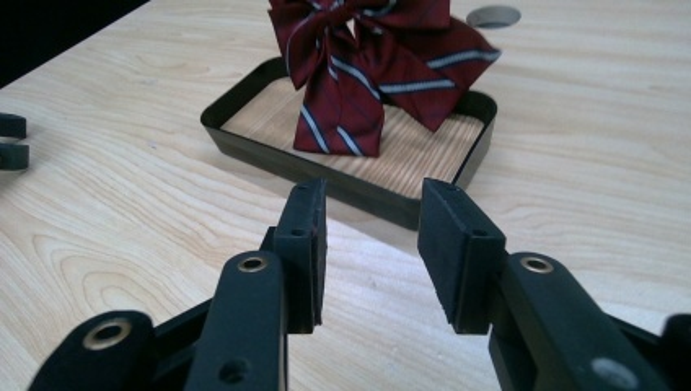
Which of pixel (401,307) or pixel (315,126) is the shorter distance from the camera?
Pixel (401,307)
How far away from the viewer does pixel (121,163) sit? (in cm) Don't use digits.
Thirty centimetres
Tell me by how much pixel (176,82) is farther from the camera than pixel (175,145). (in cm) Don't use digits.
Eight centimetres
